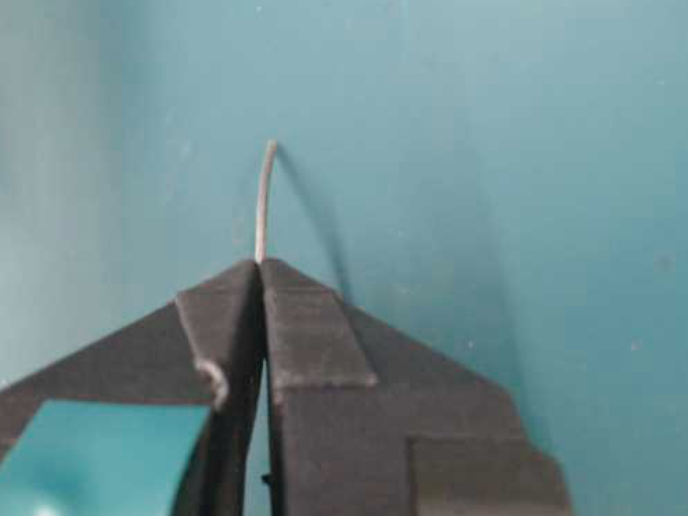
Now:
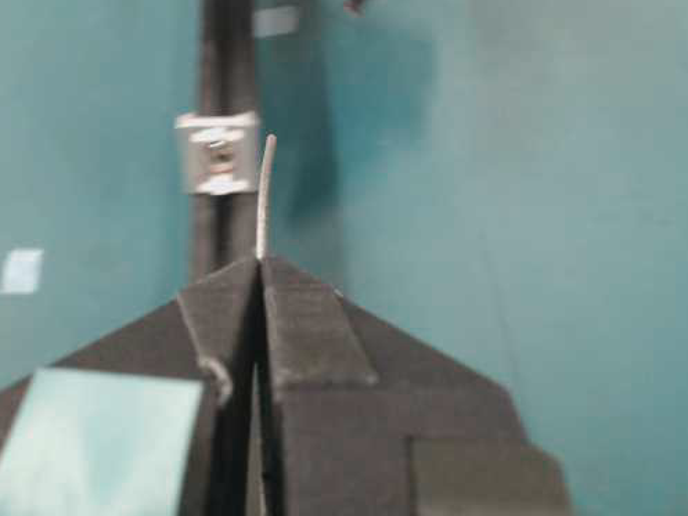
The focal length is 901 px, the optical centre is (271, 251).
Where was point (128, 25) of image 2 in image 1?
out of view
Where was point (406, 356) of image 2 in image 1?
on the gripper
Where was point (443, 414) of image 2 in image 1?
on the gripper
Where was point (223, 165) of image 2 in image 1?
out of view
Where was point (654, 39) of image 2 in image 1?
out of view
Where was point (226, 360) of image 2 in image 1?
on the gripper
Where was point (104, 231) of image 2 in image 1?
out of view
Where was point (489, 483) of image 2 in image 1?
on the gripper
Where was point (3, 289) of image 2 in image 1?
out of view
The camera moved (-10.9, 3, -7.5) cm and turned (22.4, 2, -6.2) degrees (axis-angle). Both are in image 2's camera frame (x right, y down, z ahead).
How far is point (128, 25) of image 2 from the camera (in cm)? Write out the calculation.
Same point in image 1: out of view, so can't triangulate
Depth by eye ≈ 36.7 cm
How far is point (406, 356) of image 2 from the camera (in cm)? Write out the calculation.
Same point in image 1: it moves with the camera, so can't triangulate
Depth by eye ≈ 10.2 cm
